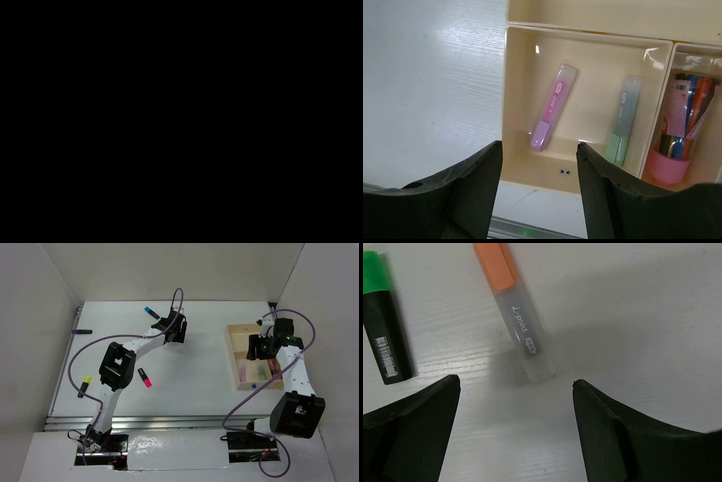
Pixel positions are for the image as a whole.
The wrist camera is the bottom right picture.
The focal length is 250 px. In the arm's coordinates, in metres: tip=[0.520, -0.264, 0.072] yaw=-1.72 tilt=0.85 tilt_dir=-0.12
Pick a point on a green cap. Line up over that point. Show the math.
Green cap: pixel (367, 274)
Where the gripper would land: (520, 373)
Gap right in the image ≈ -0.120 m
Gap up in the image ≈ 0.079 m
Image right, in the arm's axes = (cos(yaw), sin(yaw)) = (cos(-1.72), sin(-1.72)) = (-0.149, -0.989)
Image up, in the arm's axes = (-sin(yaw), cos(yaw)) = (0.989, -0.149)
Move = gap right × image right + gap up × image up = -0.120 × (-0.149, -0.989) + 0.079 × (0.989, -0.149) = (0.096, 0.107) m
Goal = tip + move = (0.520, -0.264) + (0.096, 0.107) = (0.616, -0.157) m
Distance to move = √(0.096² + 0.107²) = 0.144 m
Lined up before the move (within 0.02 m)? 0.144 ≥ 0.02, so no
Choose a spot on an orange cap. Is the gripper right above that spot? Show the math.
Orange cap: pixel (495, 262)
Where the gripper would land: (520, 373)
Gap right in the image ≈ -0.019 m
Gap up in the image ≈ 0.086 m
Image right, in the arm's axes = (cos(yaw), sin(yaw)) = (cos(-1.72), sin(-1.72)) = (-0.149, -0.989)
Image up, in the arm's axes = (-sin(yaw), cos(yaw)) = (0.989, -0.149)
Move = gap right × image right + gap up × image up = -0.019 × (-0.149, -0.989) + 0.086 × (0.989, -0.149) = (0.088, 0.006) m
Goal = tip + move = (0.520, -0.264) + (0.088, 0.006) = (0.608, -0.258) m
Distance to move = √(0.088² + 0.006²) = 0.088 m
Lined up (within 0.02 m)? 0.088 ≥ 0.02, so no
